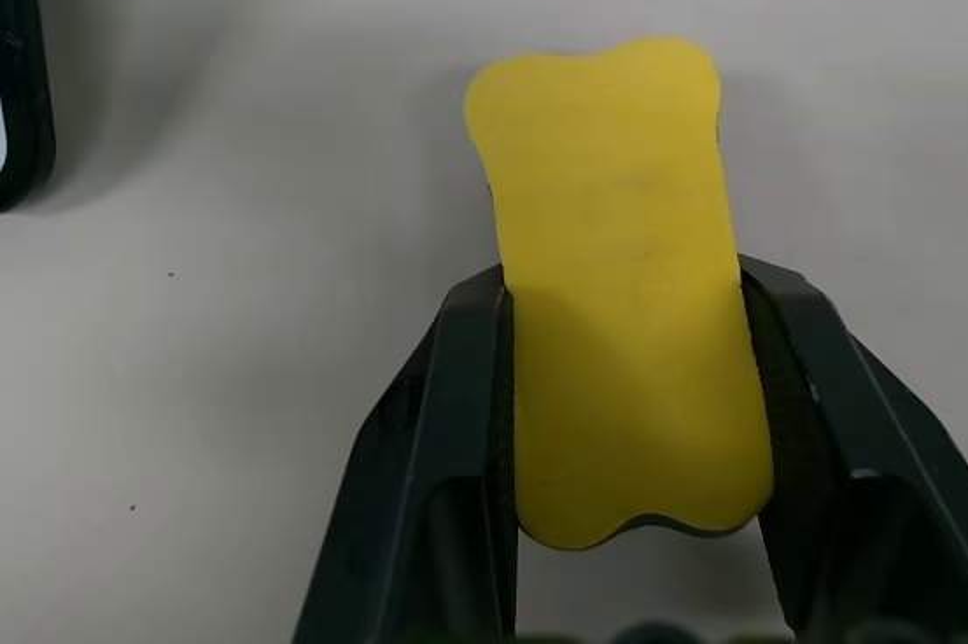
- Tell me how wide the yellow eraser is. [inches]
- About 1.1 in, judging by the image.
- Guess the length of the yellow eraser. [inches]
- Around 2.4 in long.
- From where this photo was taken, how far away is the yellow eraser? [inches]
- The camera is 3.1 in from the yellow eraser.
